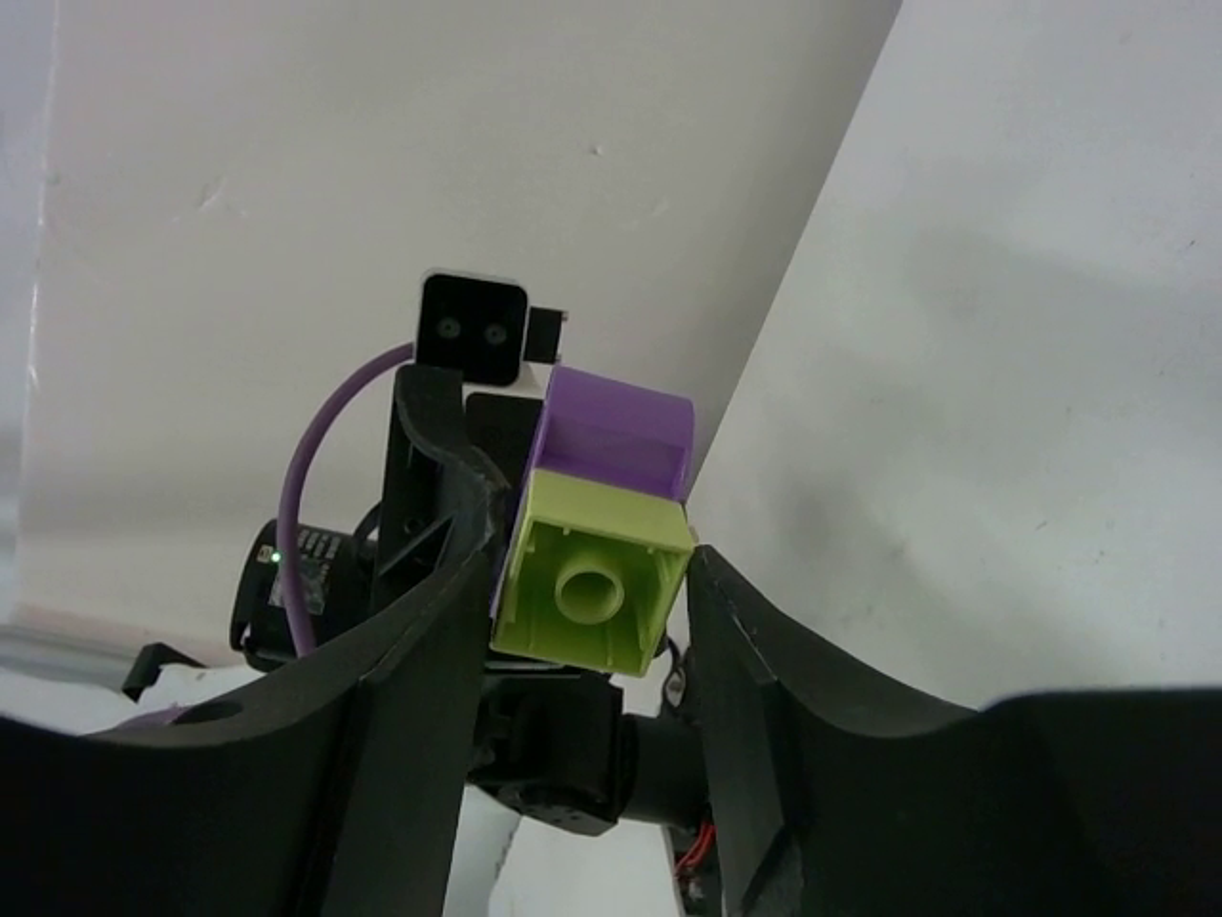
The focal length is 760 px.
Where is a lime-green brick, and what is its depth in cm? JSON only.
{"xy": [600, 553], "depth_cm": 14.4}
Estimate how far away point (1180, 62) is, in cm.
28.2
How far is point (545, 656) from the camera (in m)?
0.149
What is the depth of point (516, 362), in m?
0.306
